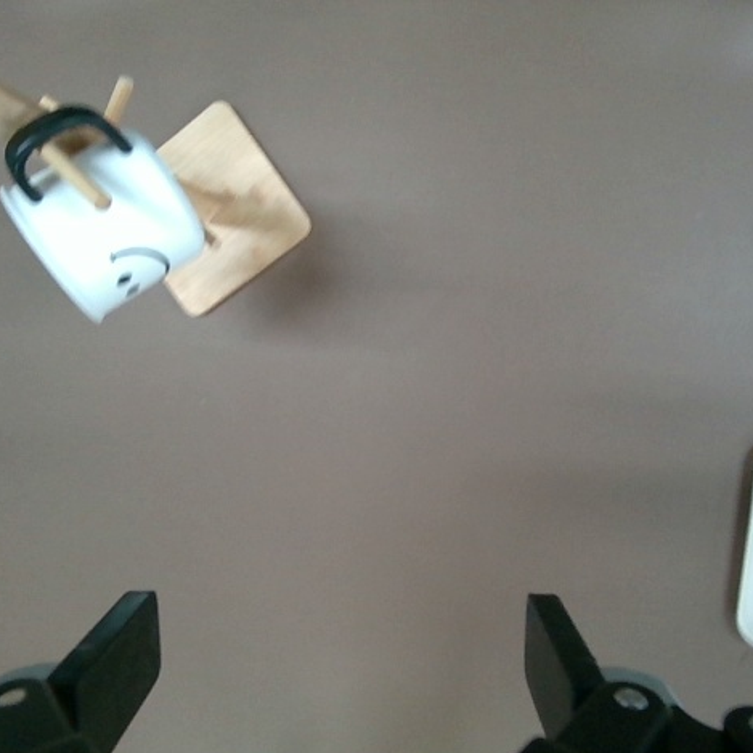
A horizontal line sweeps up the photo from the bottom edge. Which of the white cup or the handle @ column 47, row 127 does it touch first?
The white cup
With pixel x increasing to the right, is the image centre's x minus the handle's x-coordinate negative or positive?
Positive
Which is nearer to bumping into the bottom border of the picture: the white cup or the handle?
The white cup
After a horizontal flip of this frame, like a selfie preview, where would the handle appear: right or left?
Right
